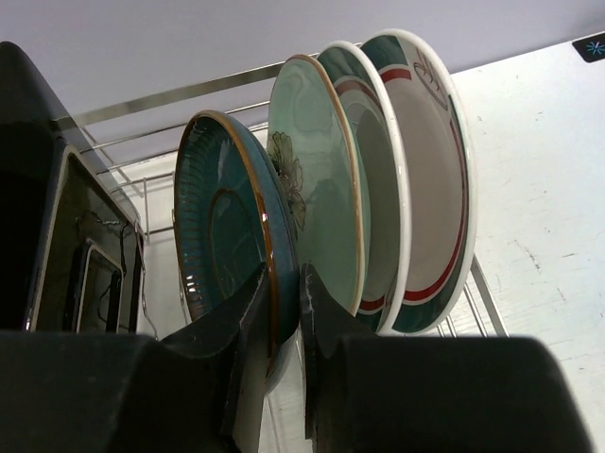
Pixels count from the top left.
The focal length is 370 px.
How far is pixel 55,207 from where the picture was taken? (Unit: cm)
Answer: 18.3 cm
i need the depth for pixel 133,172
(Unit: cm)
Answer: 41.8 cm
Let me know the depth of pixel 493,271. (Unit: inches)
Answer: 13.3 in
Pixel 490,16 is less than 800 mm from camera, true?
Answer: Yes
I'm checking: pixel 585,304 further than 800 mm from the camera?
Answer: No
